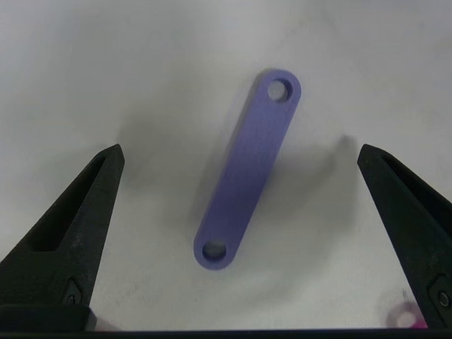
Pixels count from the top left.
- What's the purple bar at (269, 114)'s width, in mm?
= 18
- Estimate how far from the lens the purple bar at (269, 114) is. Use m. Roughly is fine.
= 0.12
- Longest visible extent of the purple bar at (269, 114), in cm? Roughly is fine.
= 9
